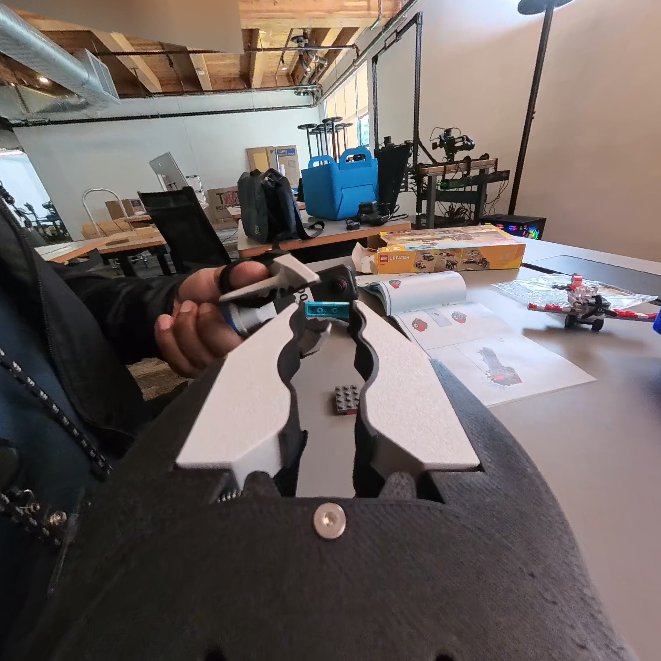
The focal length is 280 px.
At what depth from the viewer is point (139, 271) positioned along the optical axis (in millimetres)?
4081

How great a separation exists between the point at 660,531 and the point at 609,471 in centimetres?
3.5

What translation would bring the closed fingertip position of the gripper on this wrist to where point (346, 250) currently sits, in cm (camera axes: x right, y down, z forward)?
(7.4, -33.8, 107.0)

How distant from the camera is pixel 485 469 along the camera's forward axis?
0.064 m

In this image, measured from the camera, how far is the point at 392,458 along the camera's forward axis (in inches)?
2.68

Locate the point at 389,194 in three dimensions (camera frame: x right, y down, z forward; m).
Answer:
(0.308, -0.713, 1.457)

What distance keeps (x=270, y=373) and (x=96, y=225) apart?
17.863ft

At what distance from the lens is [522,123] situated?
8.674 ft

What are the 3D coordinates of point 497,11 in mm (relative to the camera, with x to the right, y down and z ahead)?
(1575, -3003, 2608)

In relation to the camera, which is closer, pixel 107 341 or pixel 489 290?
pixel 107 341

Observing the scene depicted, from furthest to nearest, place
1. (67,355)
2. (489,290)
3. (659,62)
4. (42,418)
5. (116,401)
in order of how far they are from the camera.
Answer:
(659,62), (489,290), (116,401), (67,355), (42,418)

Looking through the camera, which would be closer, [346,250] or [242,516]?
[242,516]

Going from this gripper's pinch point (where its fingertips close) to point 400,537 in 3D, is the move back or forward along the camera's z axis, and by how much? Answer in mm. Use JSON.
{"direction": "back", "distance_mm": 104}

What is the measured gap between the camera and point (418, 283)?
1.350 feet

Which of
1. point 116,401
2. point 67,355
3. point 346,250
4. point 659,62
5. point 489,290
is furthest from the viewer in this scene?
point 659,62

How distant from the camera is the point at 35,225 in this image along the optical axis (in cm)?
463.9

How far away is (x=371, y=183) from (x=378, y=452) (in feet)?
5.329

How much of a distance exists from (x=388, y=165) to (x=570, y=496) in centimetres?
161.3

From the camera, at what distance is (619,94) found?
6.435 ft

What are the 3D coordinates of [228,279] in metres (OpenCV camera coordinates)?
(-0.075, -0.038, 0.204)

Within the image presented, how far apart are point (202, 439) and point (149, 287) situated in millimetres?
273

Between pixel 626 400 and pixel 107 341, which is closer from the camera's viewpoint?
pixel 626 400

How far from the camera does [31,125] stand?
4.756m

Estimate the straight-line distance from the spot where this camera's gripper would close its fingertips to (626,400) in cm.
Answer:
26.8

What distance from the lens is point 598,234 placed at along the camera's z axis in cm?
227.9

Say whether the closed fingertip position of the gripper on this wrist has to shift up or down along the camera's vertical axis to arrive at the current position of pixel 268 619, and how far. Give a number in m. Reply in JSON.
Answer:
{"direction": "down", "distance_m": 0.056}

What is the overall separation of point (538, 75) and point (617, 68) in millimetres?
471
